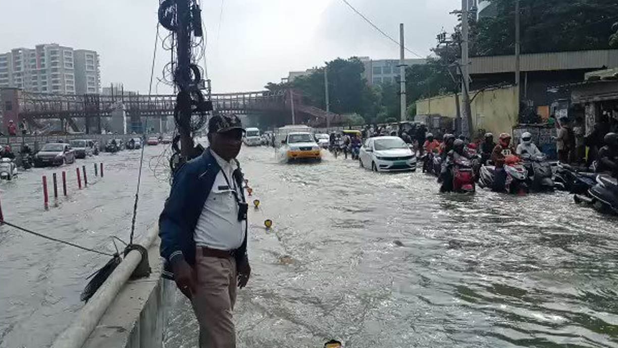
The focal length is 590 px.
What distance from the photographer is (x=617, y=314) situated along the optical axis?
545 cm

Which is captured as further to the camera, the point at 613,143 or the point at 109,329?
the point at 613,143

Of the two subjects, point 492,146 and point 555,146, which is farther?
point 555,146

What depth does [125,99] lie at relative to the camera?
7061 centimetres

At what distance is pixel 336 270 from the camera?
7635 millimetres

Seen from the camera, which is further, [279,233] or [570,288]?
[279,233]

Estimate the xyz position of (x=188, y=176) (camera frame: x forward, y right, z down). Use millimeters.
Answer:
(3592, -731, 12)

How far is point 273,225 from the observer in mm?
11646

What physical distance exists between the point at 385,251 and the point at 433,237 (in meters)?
1.30

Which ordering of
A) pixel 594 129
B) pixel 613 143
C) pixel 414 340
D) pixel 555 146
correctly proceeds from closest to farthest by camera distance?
1. pixel 414 340
2. pixel 613 143
3. pixel 594 129
4. pixel 555 146

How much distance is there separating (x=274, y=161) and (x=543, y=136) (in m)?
16.0

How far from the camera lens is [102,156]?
54092 mm

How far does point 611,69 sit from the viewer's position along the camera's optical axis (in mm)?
19518

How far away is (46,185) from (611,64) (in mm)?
29242

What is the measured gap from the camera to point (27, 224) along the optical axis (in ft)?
47.6

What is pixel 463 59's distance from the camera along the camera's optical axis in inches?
1031

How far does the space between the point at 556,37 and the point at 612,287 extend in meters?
37.4

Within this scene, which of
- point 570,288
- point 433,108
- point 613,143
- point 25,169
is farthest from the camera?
point 433,108

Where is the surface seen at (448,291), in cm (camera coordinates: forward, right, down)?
(646, 153, 128)

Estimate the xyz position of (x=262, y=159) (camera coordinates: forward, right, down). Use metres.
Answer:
(36.73, -2.87, -0.91)

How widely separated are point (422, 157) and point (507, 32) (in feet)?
75.8

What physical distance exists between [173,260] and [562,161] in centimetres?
1587

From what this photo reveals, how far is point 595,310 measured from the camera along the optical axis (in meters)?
5.63
